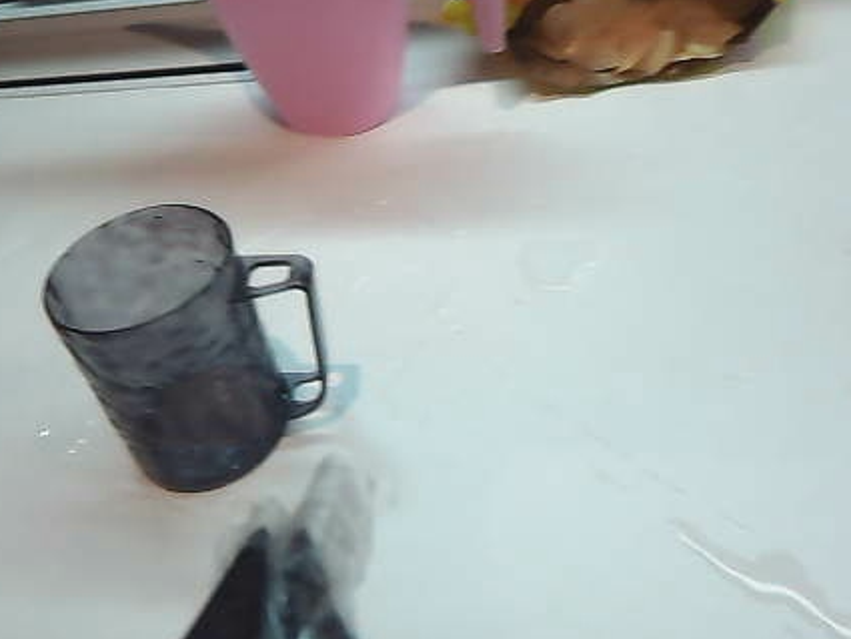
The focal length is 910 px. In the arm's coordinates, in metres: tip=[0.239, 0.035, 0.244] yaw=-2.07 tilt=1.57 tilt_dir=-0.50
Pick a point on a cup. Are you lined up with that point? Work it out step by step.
Cup: at (147, 297)
Going straight down, the gripper lands: below the image
Offset right in the image: about -0.113 m
Offset up in the image: about 0.231 m
Image right, in the arm's axes = (cos(yaw), sin(yaw)) = (cos(-2.07), sin(-2.07)) = (-0.479, -0.878)
Image up, in the arm's axes = (-sin(yaw), cos(yaw)) = (0.878, -0.479)
Move = offset right * image right + offset up * image up = -0.113 * (-0.479, -0.878) + 0.231 * (0.878, -0.479) = (0.257, -0.011) m
Goal = tip + move = (0.239, 0.035) + (0.257, -0.011) = (0.496, 0.024) m
Length of the move = sqrt(0.257^2 + (-0.011)^2) = 0.257 m
Lined up (within 0.02 m)? 0.257 >= 0.02, so no
